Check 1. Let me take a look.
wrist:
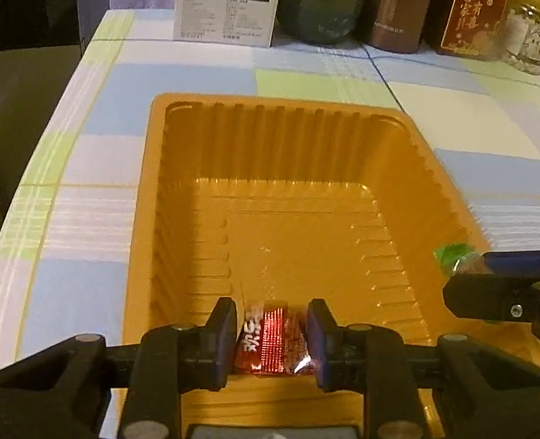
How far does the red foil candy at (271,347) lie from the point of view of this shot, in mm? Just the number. 143
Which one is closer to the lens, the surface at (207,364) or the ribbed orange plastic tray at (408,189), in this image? surface at (207,364)
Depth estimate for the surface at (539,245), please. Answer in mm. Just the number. 355
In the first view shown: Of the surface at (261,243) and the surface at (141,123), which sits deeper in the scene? surface at (141,123)
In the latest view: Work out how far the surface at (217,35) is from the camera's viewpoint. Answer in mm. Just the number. 537
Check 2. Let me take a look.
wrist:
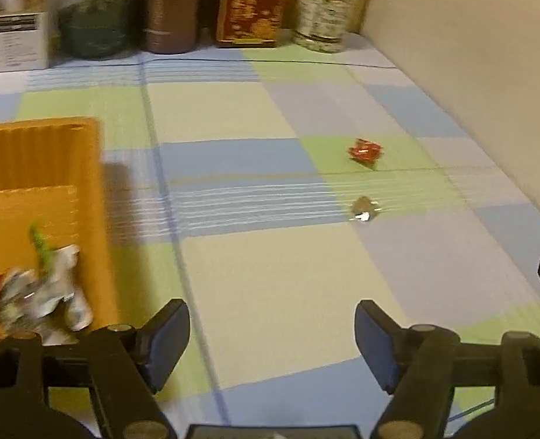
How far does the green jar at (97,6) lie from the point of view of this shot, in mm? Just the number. 550
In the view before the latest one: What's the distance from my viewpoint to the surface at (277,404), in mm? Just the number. 232
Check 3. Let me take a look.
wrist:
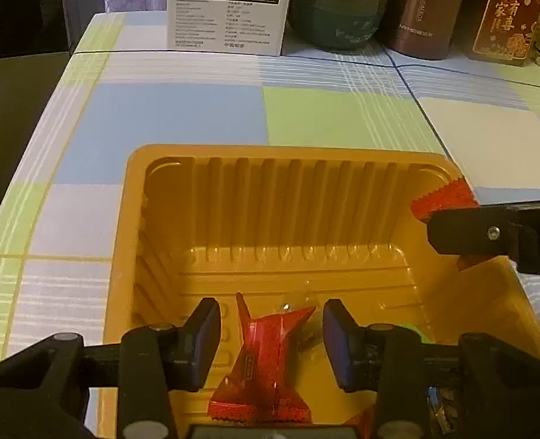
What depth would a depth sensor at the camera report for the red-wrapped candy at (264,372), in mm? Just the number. 204
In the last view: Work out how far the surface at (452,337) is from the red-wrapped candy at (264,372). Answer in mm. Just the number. 122
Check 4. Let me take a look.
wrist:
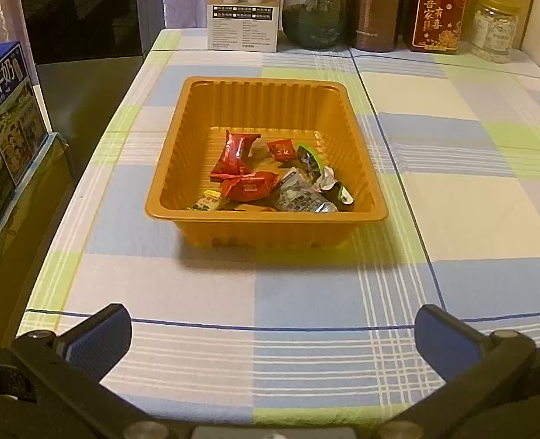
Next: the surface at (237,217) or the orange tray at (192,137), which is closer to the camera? surface at (237,217)
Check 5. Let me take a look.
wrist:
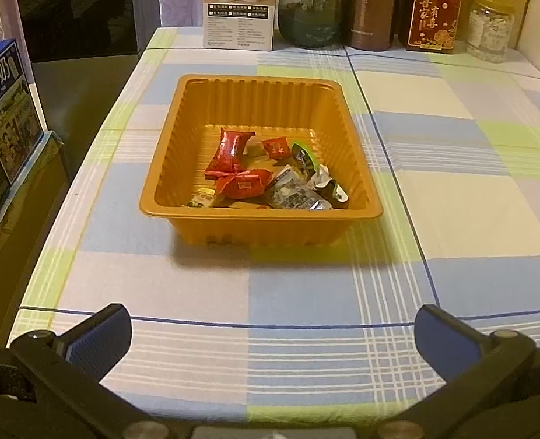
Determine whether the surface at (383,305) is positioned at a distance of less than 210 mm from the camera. no
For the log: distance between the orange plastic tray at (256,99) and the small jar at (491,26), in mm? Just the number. 576
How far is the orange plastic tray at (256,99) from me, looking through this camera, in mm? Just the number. 566
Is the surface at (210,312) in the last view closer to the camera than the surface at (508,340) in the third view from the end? no
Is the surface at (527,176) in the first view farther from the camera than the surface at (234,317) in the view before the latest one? yes
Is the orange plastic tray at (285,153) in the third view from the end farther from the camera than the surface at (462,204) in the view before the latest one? no
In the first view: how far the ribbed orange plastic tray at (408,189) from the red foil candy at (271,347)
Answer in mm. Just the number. 224
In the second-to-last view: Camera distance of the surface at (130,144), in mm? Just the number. 552
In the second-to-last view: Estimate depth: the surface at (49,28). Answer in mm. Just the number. 908
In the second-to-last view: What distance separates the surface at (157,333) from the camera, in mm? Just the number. 355
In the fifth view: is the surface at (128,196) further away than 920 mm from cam no
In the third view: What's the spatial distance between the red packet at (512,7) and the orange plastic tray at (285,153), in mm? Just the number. 466
